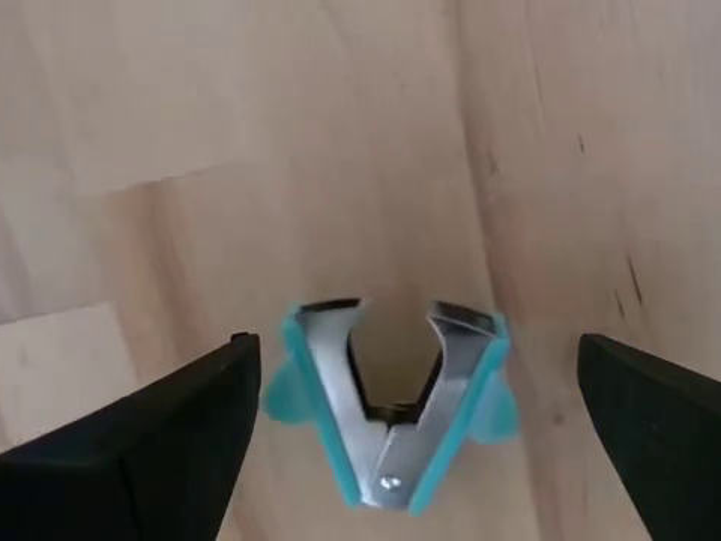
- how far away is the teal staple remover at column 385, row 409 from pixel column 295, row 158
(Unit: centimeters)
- Approximately 6.0 centimeters
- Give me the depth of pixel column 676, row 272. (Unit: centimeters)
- Approximately 10.6 centimeters
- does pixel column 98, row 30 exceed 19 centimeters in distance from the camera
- No
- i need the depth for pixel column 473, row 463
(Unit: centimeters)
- Approximately 12.0 centimeters
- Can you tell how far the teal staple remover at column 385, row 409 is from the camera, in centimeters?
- Approximately 10.8 centimeters
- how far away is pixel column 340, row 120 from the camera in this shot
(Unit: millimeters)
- Approximately 110 millimeters
